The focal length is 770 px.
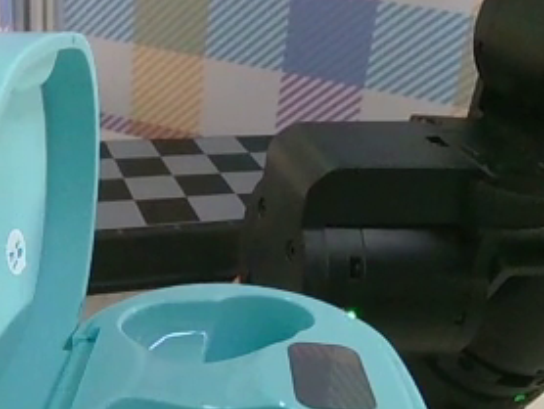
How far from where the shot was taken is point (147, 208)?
55.5 cm

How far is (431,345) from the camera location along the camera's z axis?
232mm

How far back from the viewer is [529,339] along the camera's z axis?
0.826 ft

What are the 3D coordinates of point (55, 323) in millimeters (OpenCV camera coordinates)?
(-27, 15, 95)

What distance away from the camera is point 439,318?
8.84 inches

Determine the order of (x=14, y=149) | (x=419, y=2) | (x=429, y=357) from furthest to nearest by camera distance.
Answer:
(x=419, y=2), (x=429, y=357), (x=14, y=149)

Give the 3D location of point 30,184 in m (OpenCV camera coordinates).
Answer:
(-0.030, -0.002, 0.094)

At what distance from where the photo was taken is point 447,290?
0.728 feet

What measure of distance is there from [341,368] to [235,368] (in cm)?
1.2

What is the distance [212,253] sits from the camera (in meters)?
0.545

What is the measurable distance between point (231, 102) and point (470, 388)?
1.961 ft

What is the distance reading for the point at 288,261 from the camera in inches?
8.63

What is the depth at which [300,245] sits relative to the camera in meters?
0.211

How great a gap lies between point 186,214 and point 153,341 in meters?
0.457

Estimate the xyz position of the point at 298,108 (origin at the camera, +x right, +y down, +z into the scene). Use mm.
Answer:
(27, -101, 813)

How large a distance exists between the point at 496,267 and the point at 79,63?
6.49 inches

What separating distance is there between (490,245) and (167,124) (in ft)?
2.240

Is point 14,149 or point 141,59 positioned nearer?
point 14,149

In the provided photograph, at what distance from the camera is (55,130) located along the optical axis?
97mm

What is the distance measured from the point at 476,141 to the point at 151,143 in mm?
466

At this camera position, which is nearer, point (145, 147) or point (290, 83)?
point (145, 147)

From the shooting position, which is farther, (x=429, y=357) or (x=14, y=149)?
(x=429, y=357)

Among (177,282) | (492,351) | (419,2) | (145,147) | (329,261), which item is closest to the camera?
(329,261)
